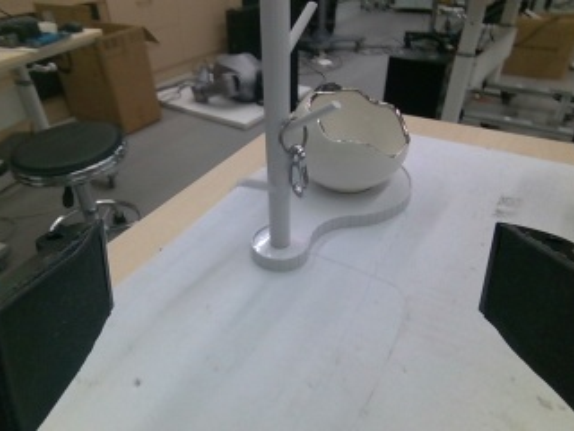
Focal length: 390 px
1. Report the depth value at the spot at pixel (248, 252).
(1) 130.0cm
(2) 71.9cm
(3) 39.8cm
3
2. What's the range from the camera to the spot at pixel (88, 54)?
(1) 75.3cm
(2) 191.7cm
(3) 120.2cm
2
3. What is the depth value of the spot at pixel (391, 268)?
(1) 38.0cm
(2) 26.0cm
1
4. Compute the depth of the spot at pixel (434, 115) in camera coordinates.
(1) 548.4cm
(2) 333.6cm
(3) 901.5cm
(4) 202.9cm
4
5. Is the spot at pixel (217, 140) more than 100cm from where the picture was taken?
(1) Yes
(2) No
1
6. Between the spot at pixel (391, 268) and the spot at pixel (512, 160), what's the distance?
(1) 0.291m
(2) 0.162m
1
